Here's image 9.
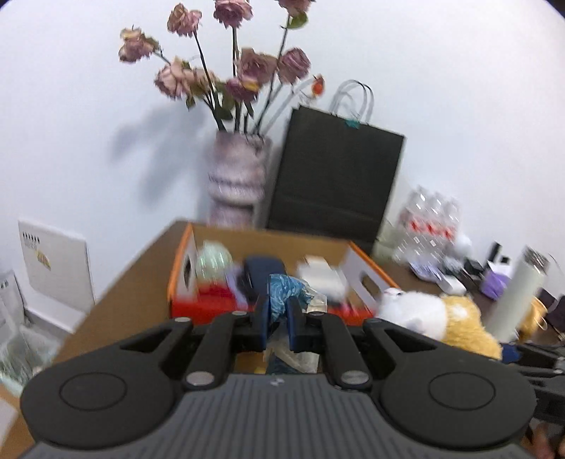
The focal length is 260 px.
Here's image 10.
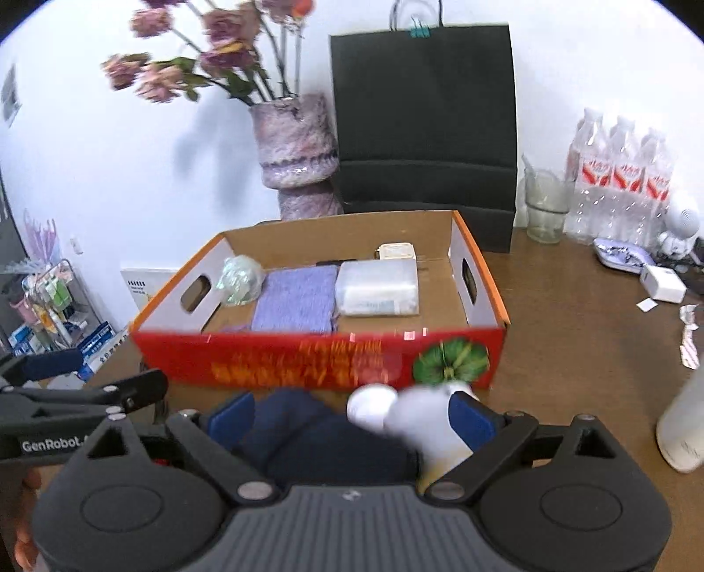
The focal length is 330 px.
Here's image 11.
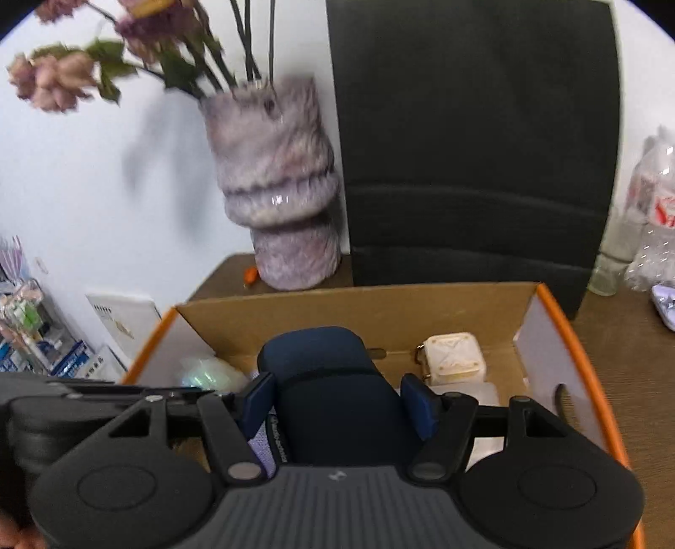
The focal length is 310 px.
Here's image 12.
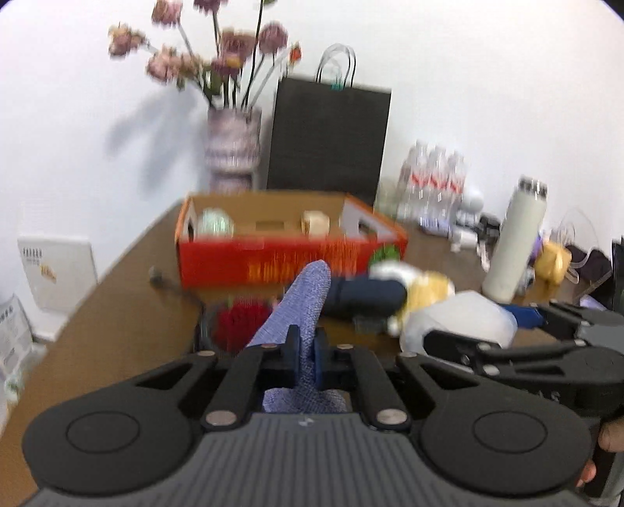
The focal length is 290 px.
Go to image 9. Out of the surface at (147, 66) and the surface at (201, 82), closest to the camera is the surface at (201, 82).
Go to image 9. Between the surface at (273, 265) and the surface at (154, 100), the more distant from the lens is the surface at (154, 100).
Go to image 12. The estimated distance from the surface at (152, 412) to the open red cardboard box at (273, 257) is 30.9 cm.
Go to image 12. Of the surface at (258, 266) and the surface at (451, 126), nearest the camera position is the surface at (258, 266).
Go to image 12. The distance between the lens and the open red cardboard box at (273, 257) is 36.1 cm.
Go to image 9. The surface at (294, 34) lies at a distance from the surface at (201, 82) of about 28.3 cm.
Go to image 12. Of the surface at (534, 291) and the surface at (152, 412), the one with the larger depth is the surface at (534, 291).
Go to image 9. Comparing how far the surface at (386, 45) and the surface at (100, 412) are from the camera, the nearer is the surface at (100, 412).
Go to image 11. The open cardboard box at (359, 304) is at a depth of 24.8 cm.
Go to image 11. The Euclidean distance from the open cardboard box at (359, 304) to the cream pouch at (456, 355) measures 8.5 cm.
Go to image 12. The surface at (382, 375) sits 7.8 cm from the camera.
